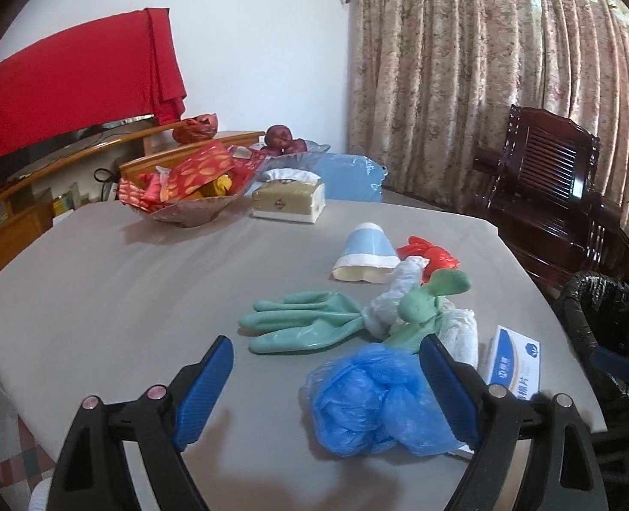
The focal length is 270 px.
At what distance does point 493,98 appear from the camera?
4.369 feet

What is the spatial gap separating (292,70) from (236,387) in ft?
7.457

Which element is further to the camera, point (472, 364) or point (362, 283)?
point (362, 283)

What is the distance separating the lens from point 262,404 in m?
0.183

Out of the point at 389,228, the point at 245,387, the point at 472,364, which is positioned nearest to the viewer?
the point at 472,364

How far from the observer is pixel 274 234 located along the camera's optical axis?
0.430 meters

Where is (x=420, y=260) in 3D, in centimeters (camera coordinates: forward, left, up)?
(22.1, -9.4, -0.4)

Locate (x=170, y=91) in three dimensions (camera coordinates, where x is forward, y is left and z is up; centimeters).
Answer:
(95.5, 70.4, 79.9)

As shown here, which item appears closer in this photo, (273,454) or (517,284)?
(273,454)

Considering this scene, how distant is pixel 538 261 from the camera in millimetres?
905

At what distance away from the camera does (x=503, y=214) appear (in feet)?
3.306

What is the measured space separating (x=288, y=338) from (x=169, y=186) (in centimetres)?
37.4

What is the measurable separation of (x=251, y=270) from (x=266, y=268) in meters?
0.020

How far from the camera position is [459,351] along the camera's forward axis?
0.586 feet

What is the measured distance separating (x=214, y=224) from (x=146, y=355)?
0.975ft

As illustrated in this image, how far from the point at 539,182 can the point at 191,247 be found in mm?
1856

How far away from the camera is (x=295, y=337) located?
8.86 inches

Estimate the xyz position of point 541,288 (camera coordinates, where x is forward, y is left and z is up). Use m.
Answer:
(0.952, -1.140, -0.154)

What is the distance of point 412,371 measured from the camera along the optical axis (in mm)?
156

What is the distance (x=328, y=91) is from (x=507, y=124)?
1586 millimetres

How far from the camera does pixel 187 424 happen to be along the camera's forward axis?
6.3 centimetres

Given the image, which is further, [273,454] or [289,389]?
[289,389]

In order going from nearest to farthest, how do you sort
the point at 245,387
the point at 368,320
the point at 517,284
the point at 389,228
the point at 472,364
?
1. the point at 472,364
2. the point at 245,387
3. the point at 368,320
4. the point at 517,284
5. the point at 389,228
